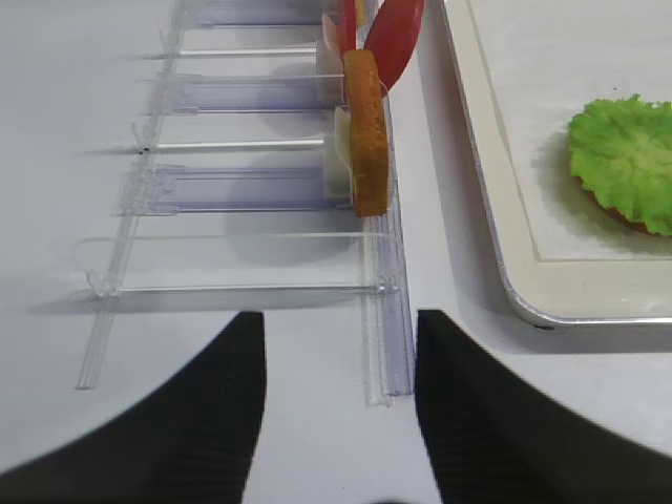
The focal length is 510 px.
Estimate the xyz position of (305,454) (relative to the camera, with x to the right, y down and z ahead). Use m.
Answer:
(-0.016, 0.115, 0.263)

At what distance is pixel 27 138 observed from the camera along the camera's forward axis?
0.390 m

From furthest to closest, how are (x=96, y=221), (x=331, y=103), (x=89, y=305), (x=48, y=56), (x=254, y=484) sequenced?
(x=48, y=56)
(x=331, y=103)
(x=96, y=221)
(x=89, y=305)
(x=254, y=484)

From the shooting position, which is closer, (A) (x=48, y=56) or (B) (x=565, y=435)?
(B) (x=565, y=435)

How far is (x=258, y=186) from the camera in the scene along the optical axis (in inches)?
14.21

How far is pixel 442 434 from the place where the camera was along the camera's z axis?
9.7 centimetres

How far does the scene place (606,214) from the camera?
1.116ft

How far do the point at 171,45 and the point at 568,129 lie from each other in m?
0.333

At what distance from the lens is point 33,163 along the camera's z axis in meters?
0.376

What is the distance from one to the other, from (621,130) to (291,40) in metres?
0.271

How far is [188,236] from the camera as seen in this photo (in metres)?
0.338

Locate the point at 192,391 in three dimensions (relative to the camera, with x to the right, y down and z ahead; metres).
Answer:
(-0.023, 0.026, 0.081)

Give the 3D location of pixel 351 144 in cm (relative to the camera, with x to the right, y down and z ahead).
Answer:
(0.7, -4.4, 27.1)

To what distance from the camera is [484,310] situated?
306 mm

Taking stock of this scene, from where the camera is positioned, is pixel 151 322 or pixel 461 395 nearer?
pixel 461 395

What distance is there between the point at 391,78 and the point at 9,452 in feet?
1.026

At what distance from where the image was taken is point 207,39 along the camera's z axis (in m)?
0.453

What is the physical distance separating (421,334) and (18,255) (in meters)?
0.315

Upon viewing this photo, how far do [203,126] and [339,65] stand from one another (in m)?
0.115

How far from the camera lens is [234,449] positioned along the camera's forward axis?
0.091 metres

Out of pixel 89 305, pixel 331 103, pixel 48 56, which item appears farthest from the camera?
pixel 48 56

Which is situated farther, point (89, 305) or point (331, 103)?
point (331, 103)

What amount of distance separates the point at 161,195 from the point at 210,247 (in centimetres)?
5.8
